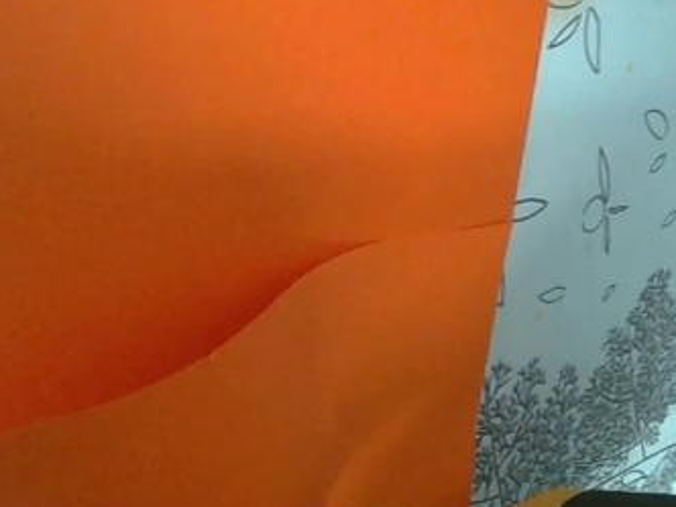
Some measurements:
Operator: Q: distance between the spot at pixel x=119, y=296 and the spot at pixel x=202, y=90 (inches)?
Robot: 0.8 in
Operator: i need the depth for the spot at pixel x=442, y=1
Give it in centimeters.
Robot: 9.2 cm
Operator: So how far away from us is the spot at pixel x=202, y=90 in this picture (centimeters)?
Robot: 7.4 cm
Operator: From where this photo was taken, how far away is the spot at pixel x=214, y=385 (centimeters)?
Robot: 8.4 cm
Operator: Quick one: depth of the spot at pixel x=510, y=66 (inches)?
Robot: 4.1 in
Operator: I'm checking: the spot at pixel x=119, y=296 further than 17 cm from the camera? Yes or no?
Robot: no
